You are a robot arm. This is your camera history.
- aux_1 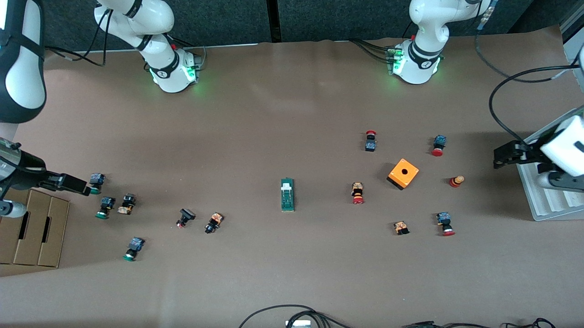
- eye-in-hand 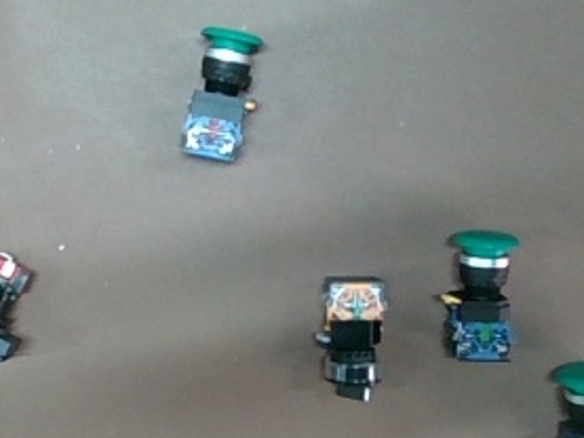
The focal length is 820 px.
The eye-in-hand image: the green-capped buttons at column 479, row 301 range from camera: 51.6 cm.
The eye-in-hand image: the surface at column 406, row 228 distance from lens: 53.5 cm.
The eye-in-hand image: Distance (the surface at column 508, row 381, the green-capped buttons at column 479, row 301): 7.0 cm.
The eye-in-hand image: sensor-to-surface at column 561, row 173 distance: 54.0 cm.
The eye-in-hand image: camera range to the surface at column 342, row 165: 52.9 cm.
